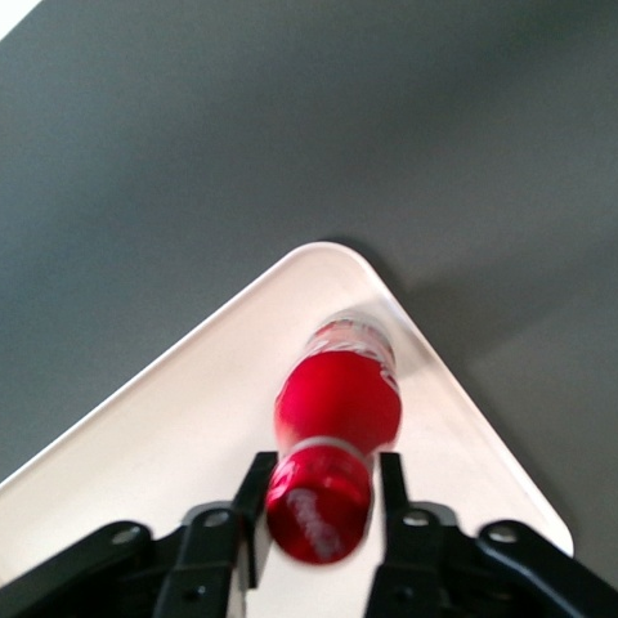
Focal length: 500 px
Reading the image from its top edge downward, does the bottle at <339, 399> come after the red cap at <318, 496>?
no
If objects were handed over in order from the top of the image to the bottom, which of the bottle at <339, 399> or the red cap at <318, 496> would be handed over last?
the red cap
